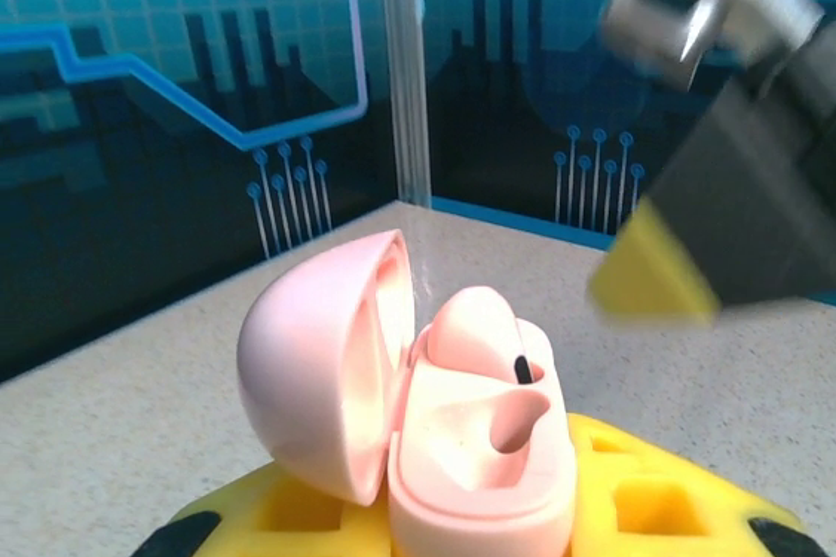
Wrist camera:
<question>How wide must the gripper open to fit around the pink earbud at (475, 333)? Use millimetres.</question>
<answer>Around 12 mm across.</answer>
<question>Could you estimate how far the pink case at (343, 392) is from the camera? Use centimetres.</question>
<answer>It's about 5.6 cm away.</answer>
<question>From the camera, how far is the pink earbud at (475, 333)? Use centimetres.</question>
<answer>I'd estimate 7.7 cm.</answer>
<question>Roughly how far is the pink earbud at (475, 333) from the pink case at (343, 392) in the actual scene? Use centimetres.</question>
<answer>That's roughly 2.5 cm.</answer>
